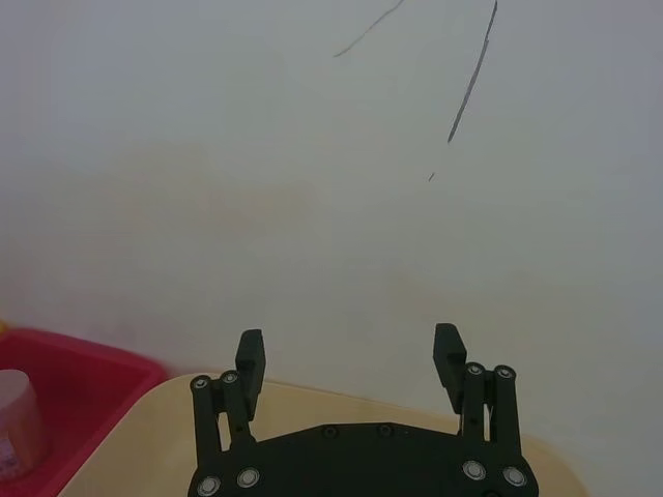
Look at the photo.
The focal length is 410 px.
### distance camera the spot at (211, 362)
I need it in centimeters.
Roughly 37.8 centimeters.

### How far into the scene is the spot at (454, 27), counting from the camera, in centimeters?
It's 21.6 centimeters away.

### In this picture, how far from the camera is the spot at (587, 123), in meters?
Around 0.224 meters.

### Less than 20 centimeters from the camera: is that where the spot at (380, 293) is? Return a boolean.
false

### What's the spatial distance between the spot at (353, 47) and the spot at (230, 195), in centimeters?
I get 13.4 centimeters.

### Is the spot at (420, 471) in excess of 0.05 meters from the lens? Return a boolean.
true

